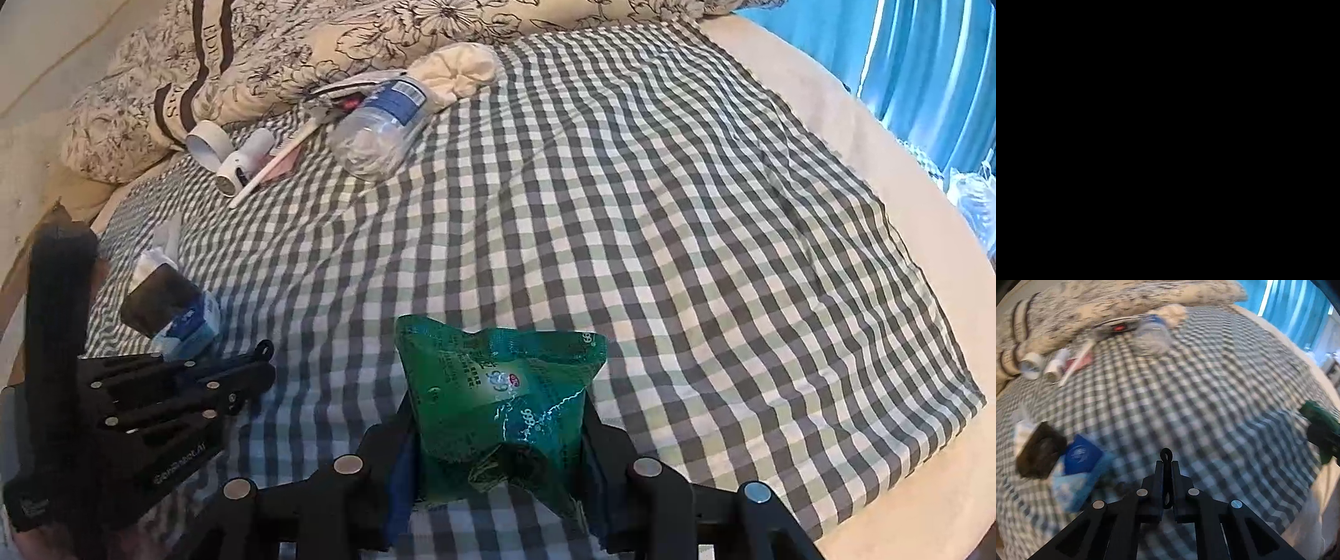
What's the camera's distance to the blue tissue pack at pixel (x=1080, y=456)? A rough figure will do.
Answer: 11 cm
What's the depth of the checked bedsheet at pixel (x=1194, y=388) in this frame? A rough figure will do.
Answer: 17 cm
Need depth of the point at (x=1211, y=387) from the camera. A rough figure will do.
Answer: 17 cm
